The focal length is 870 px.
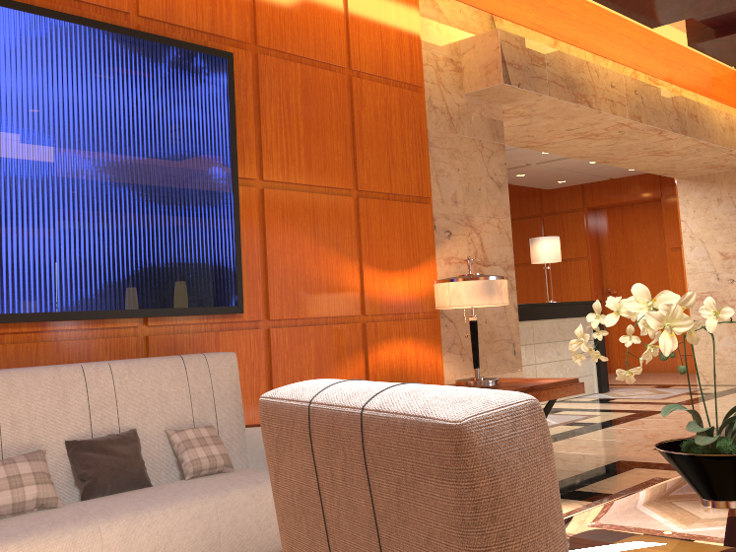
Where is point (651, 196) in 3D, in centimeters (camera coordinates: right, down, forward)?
(437, -122, 1341)

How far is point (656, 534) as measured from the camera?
85.2 inches

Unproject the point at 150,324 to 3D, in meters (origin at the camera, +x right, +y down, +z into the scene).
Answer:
(-1.08, 0.24, 4.37)

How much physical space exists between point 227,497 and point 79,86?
2.02 meters

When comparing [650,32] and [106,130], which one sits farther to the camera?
[650,32]

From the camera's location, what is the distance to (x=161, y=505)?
11.6 feet

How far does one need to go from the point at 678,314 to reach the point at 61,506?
242 centimetres

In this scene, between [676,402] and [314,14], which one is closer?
[314,14]

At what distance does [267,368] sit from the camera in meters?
4.94

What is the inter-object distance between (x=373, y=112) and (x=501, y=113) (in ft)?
5.32

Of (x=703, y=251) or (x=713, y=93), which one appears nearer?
(x=713, y=93)

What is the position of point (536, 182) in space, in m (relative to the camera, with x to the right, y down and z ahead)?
(2.48, -1.37, 12.81)

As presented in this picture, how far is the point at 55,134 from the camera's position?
157 inches

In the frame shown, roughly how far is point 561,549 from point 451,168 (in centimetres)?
564

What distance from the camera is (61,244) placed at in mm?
3986

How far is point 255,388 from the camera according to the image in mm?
4836

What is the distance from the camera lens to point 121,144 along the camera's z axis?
167 inches

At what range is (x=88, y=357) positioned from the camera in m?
4.11

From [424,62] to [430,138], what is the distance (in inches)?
22.2

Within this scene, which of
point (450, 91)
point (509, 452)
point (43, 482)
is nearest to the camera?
point (509, 452)

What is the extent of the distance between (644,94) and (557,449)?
3.59 meters

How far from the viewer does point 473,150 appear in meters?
6.65

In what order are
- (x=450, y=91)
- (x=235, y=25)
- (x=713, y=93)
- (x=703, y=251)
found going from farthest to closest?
(x=703, y=251) > (x=713, y=93) > (x=450, y=91) > (x=235, y=25)
